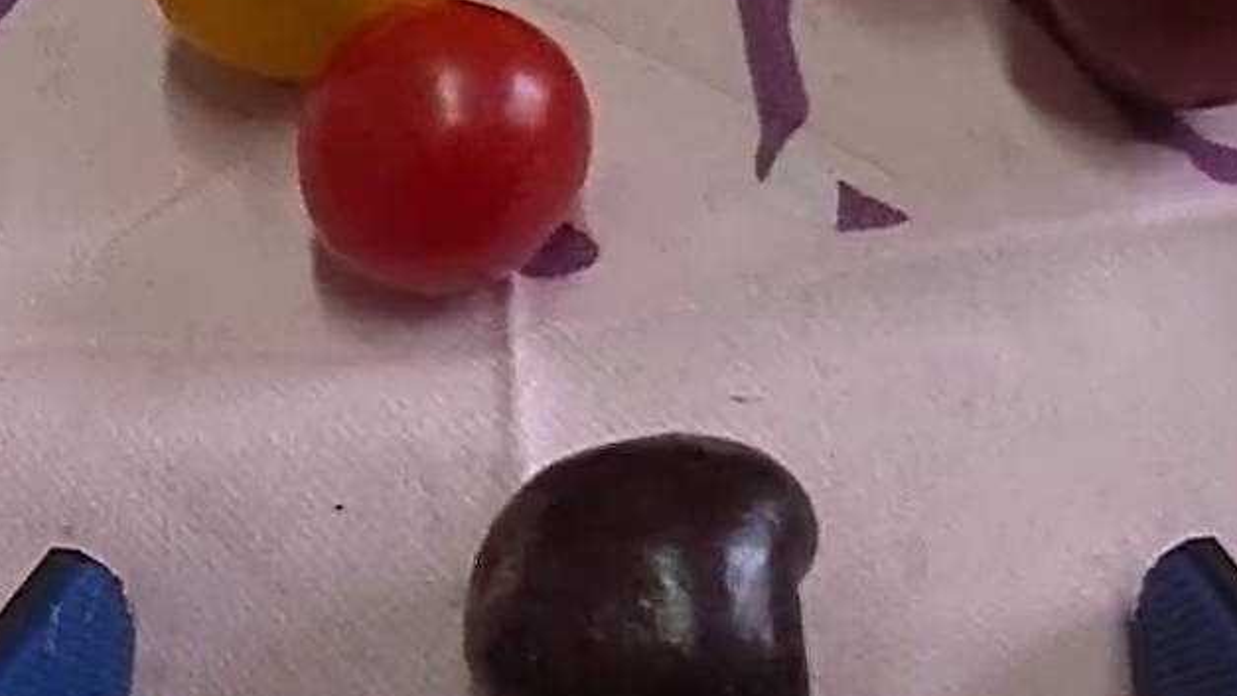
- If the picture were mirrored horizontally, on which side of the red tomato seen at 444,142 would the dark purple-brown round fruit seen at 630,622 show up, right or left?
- left
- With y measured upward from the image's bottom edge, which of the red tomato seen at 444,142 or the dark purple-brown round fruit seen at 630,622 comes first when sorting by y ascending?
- the dark purple-brown round fruit
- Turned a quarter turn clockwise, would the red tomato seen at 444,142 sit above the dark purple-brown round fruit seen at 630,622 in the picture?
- yes
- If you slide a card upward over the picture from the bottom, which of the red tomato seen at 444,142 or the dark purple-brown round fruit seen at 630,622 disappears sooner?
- the dark purple-brown round fruit
